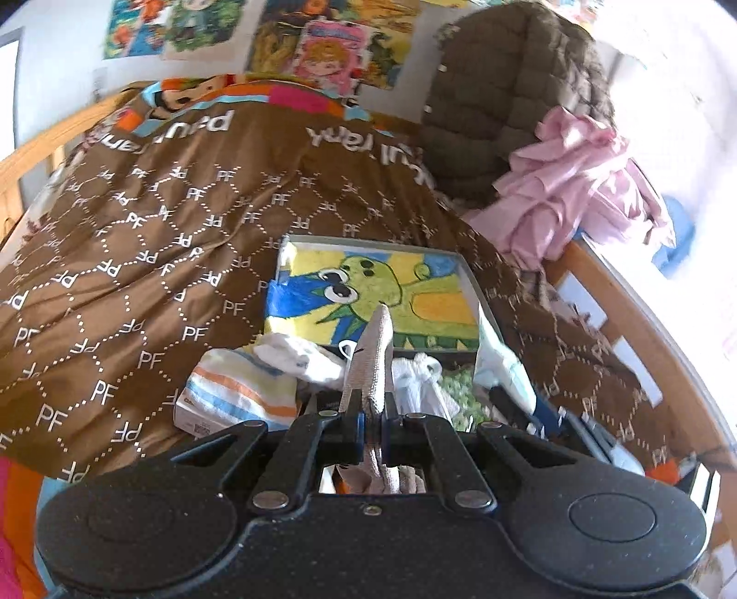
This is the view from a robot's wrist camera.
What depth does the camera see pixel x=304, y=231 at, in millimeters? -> 641
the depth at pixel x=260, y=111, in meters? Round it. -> 0.67
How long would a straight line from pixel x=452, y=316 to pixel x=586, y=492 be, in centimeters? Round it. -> 55
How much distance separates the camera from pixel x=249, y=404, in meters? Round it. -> 0.32
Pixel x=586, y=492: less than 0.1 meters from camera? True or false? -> True.
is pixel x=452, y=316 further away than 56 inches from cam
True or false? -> False.
